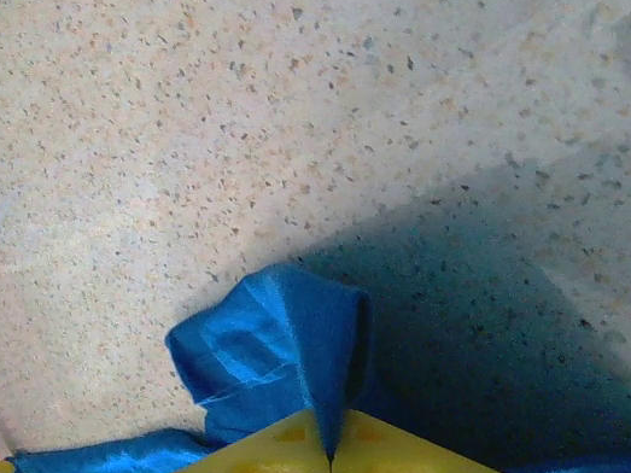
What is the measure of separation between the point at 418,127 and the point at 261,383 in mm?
125

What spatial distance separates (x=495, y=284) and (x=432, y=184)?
0.034 meters

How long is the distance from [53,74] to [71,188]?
57 mm

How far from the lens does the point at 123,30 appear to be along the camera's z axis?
192 millimetres

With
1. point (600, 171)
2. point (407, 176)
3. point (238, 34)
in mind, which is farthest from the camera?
point (238, 34)

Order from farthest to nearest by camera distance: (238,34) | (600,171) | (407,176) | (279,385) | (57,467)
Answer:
(57,467)
(279,385)
(238,34)
(407,176)
(600,171)

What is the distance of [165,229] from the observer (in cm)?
21.5

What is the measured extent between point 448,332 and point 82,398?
289mm

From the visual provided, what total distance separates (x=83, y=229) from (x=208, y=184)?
10.7 centimetres

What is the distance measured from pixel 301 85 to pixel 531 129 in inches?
2.81

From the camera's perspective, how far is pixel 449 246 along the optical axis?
13.9cm

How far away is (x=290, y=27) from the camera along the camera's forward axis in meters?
0.149

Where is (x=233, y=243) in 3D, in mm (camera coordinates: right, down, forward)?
(-33, 3, 192)

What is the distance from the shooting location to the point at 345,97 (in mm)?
145

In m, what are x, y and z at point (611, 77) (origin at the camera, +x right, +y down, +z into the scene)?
(0.066, -0.036, 0.105)

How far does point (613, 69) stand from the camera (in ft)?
0.343

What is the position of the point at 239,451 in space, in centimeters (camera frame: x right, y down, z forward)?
(-1.2, 3.3, 7.2)

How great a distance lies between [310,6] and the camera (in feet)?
0.468

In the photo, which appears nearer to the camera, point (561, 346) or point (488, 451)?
point (561, 346)

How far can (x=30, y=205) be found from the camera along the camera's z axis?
0.934ft

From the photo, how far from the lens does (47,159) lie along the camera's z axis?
257 millimetres

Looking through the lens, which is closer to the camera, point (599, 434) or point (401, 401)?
point (599, 434)

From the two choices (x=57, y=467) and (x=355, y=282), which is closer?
(x=355, y=282)
